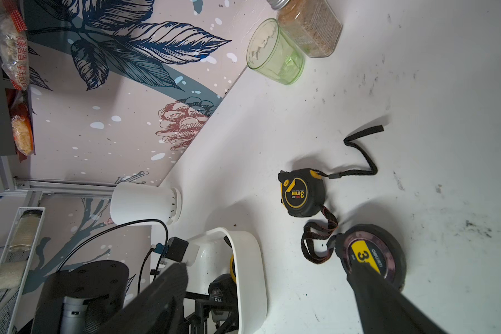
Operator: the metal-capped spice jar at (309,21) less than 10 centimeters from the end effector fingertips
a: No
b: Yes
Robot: a
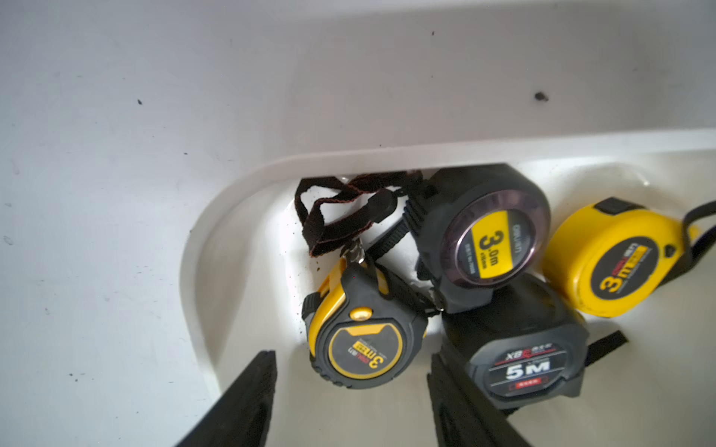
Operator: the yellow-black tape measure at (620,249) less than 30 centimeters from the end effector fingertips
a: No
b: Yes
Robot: b
